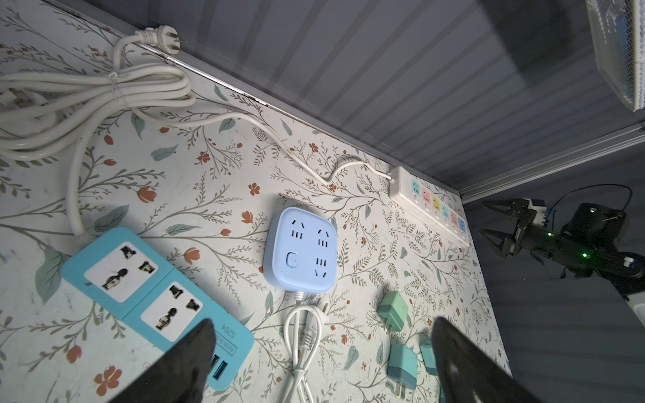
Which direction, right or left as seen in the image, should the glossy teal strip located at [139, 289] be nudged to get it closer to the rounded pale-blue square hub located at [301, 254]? Right
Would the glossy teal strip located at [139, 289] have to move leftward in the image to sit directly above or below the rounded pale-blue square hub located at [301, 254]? No
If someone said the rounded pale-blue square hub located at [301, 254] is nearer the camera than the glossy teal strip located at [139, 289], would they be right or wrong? Wrong
